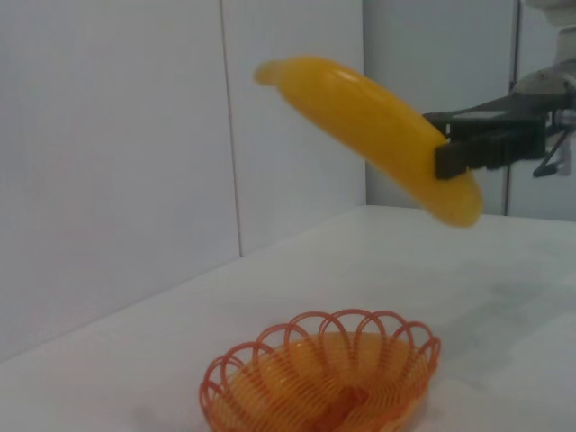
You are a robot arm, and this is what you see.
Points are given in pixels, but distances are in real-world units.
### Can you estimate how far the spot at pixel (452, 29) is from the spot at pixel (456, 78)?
Roughly 7.4 cm.

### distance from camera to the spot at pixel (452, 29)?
Roughly 84.9 cm.

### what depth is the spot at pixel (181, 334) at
Roughly 51.2 cm.

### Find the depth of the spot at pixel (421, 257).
Roughly 69.1 cm.

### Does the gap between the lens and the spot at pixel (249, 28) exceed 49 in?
No.

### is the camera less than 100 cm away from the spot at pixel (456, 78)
Yes.

